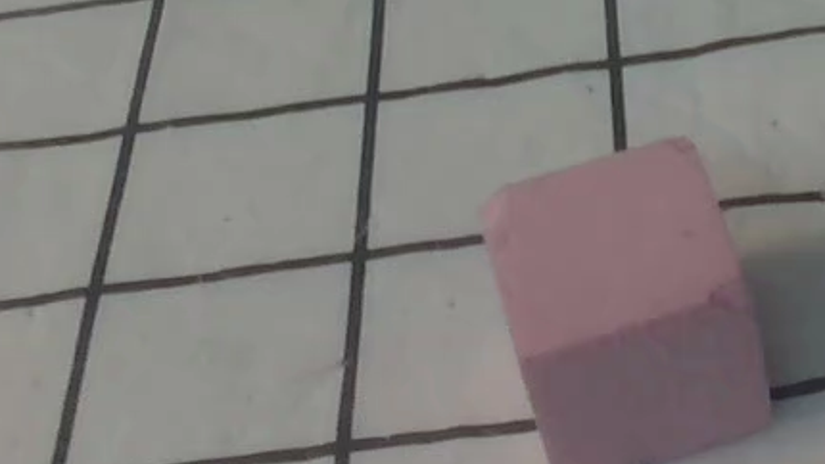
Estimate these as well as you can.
Question: How much jaw opening does the pink cube require?
Answer: 1.4 inches

Question: For this image, determine the depth of the pink cube.
Answer: 9.8 inches

